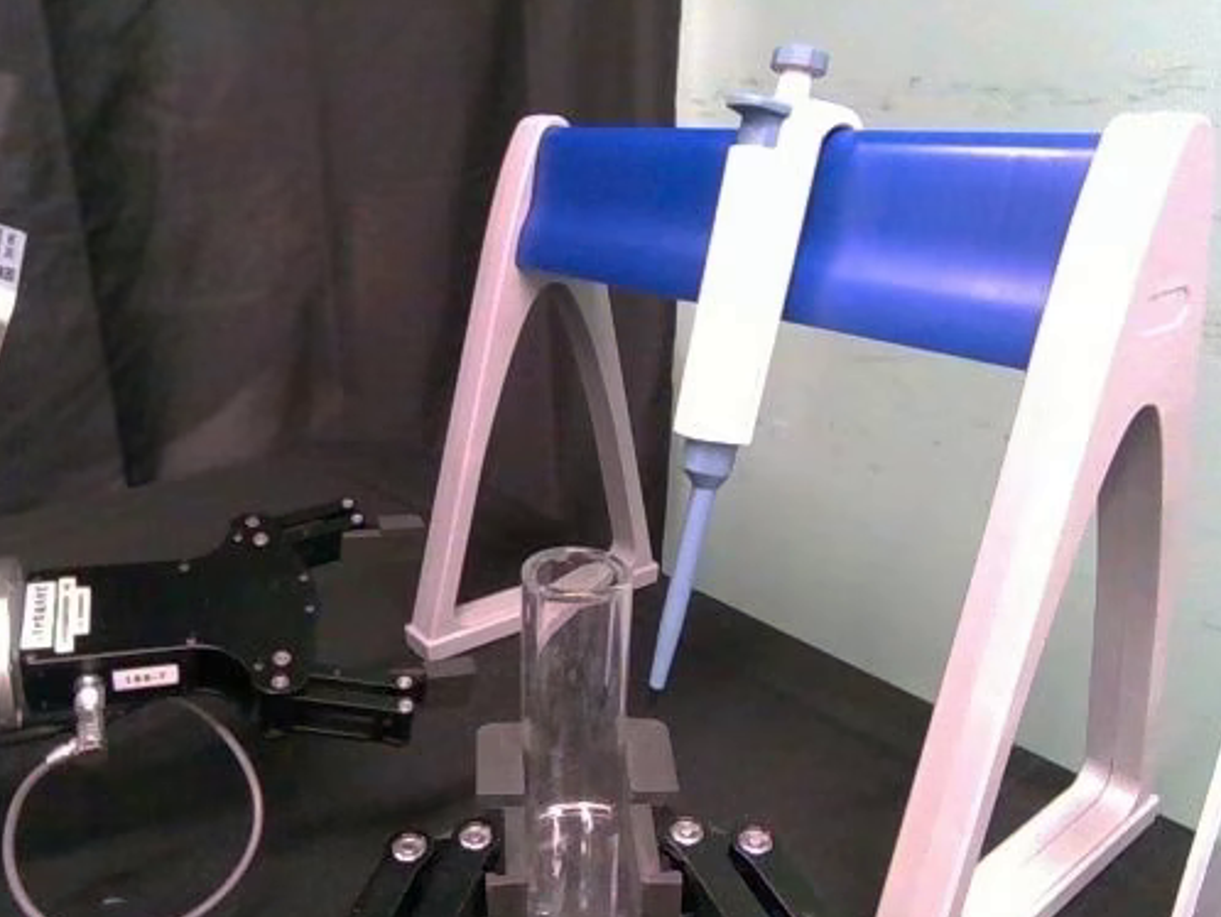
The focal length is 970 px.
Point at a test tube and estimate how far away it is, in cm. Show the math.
Position in the image: (562, 881)
Opposite edges: (526, 748), (621, 747)
Size in the image = √((621 - 526)² + (748 - 747)²) = 95 px
Physical size ≈ 1.4 cm
Depth = focal length × physical size / size in the image = 970 × 1.4 / 95 = 14.3 cm
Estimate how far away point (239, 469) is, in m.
0.78
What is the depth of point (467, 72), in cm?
78.6
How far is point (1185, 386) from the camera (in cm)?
29.2
